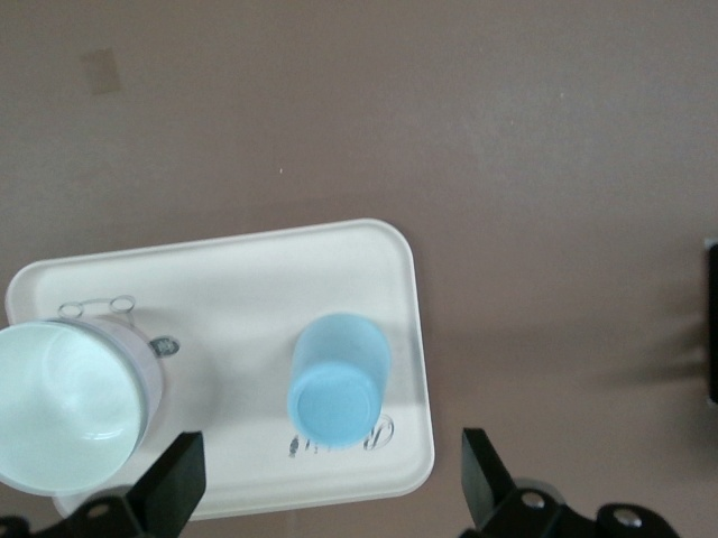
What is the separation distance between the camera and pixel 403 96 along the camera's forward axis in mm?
309

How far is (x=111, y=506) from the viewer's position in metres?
0.105

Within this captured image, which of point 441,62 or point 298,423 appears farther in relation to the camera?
point 441,62

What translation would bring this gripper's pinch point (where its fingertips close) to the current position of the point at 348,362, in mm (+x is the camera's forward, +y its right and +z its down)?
(95, 2, -9)

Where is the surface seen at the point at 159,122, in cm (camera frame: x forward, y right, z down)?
(31.2, -14.6, -10.9)

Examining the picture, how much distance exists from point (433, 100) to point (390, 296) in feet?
0.478

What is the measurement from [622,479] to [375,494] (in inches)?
8.02

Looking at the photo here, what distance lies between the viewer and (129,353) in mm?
295

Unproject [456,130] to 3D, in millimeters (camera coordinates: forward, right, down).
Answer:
(313, 67, -104)

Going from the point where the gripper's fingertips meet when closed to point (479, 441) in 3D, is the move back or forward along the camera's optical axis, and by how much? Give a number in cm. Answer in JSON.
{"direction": "back", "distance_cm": 2.6}

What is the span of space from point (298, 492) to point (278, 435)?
2.07 inches

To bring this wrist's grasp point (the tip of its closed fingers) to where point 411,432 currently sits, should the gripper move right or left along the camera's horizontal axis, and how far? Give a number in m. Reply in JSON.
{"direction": "right", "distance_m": 0.049}

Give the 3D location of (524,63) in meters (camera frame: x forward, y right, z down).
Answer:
(0.306, 0.115, -0.150)

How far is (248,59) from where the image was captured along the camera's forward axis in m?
0.305

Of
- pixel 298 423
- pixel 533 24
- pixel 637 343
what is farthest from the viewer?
pixel 637 343

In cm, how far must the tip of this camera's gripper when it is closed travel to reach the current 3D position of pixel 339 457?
20.5

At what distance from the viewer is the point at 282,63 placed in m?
0.306

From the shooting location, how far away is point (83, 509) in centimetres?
10.3

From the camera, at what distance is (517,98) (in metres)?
0.310

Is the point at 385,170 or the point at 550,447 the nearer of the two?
the point at 385,170

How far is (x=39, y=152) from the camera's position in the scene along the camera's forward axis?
31.5 cm

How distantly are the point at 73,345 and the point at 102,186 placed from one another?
12.0 centimetres

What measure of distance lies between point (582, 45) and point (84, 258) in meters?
0.396

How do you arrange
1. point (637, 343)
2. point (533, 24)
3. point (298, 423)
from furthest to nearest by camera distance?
point (637, 343)
point (533, 24)
point (298, 423)

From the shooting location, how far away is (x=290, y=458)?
0.350 meters

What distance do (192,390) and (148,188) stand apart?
0.520 feet
